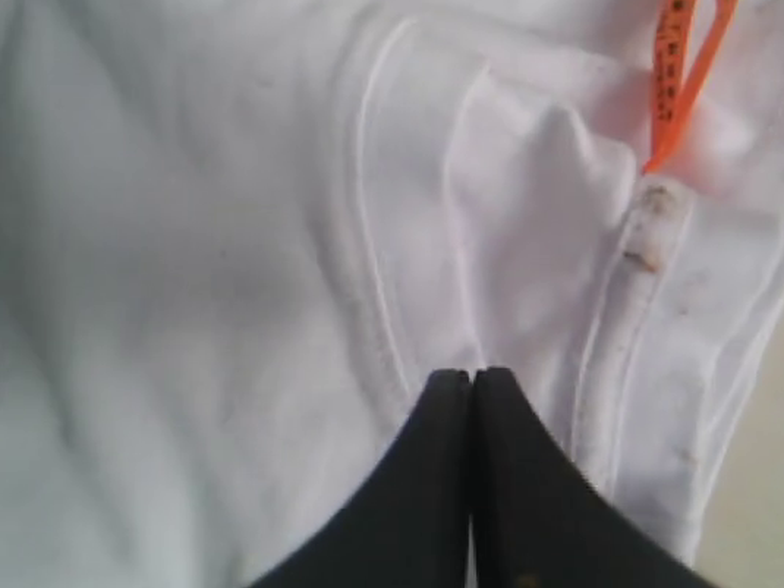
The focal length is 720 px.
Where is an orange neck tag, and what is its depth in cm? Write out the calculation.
Position in the image: (671, 96)
Edges: (653, 51), (706, 73)
Size in the image = sqrt((706 - 653)^2 + (73 - 51)^2) = 57 px
Physical size: about 1.4 cm
Distance = focal length * physical size / size in the image = 720 * 1.4 / 57 = 17.7 cm
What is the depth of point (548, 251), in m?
0.169
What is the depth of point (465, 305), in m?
0.171
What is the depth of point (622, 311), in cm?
16.2
